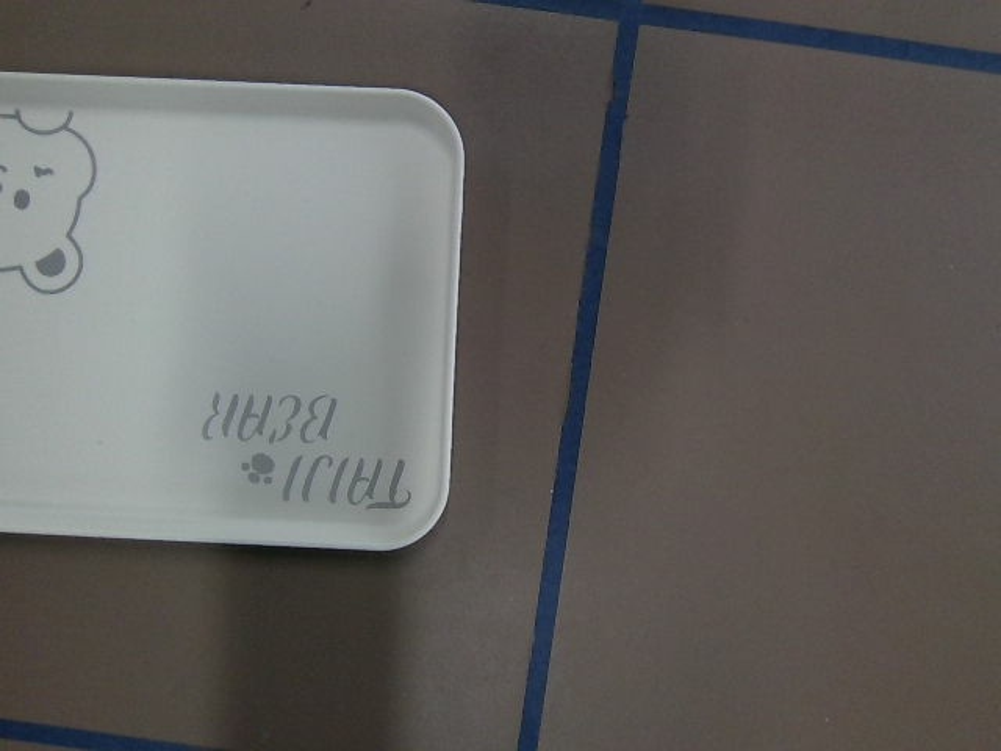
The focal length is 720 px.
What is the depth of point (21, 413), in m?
0.36
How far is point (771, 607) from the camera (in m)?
0.36
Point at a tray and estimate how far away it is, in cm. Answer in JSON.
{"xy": [230, 254], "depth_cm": 35.7}
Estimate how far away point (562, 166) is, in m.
0.36
